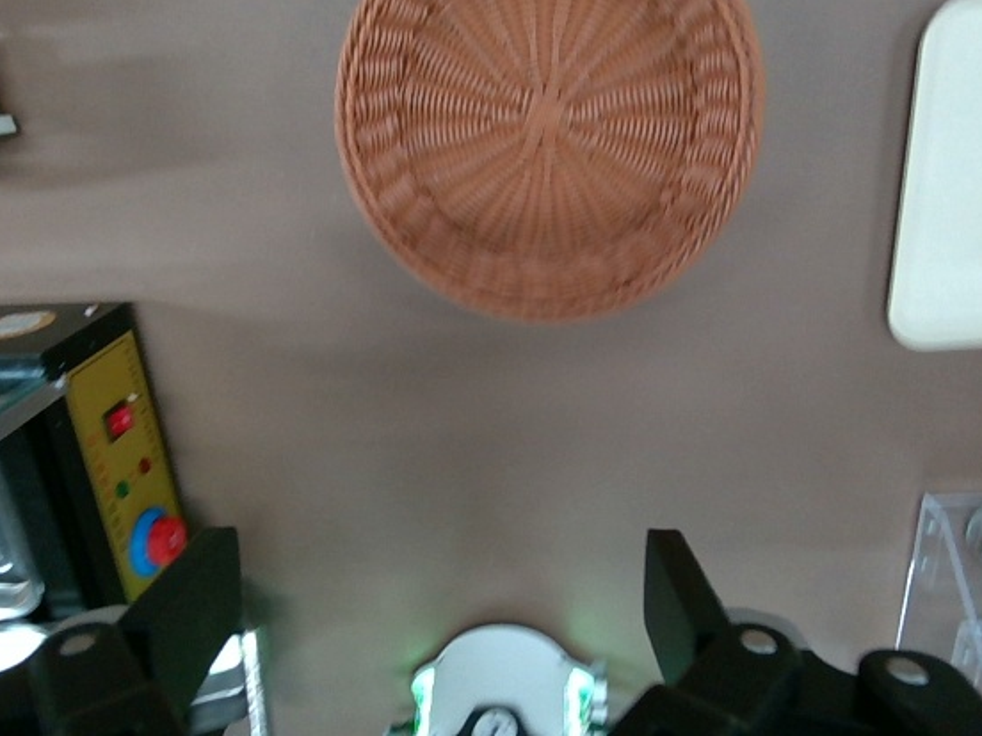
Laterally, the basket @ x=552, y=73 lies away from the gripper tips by 53 mm right.
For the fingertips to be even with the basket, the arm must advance 373 mm.
